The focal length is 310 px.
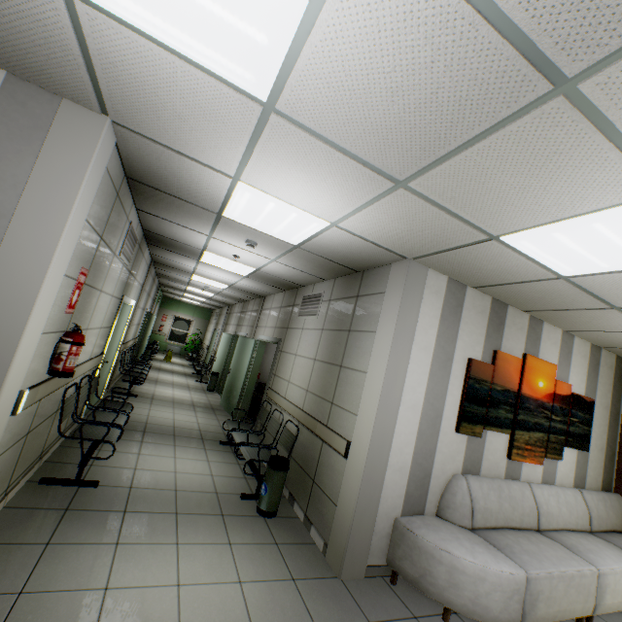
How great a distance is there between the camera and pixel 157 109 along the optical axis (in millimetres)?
2066

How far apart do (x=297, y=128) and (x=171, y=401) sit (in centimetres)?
774

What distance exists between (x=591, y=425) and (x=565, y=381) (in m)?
0.87

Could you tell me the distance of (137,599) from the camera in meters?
2.23

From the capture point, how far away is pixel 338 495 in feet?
11.1

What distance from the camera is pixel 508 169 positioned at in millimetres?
1795

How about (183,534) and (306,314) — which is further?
(306,314)

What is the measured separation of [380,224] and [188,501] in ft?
12.3

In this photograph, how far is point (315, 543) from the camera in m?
3.45

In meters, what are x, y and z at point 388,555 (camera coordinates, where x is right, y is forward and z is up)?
(0.79, 3.17, -2.49)

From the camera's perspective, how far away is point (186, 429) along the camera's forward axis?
614 centimetres

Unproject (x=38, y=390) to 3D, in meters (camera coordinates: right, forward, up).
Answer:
(-2.28, 2.60, -0.66)

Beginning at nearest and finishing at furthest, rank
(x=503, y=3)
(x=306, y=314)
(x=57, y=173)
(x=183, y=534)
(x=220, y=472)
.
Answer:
(x=503, y=3) < (x=57, y=173) < (x=183, y=534) < (x=220, y=472) < (x=306, y=314)

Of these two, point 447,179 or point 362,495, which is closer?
point 447,179

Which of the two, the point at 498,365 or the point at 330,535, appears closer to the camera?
the point at 330,535

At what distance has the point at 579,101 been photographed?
1332mm

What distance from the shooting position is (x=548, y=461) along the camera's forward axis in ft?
14.5

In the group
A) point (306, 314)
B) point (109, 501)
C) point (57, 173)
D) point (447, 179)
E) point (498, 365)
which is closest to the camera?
point (447, 179)

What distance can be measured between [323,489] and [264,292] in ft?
17.2

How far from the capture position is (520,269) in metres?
3.02

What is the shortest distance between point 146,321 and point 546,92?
13286 mm

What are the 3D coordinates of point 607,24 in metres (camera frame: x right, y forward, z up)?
(1.00, 1.05, 0.96)

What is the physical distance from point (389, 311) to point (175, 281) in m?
8.97
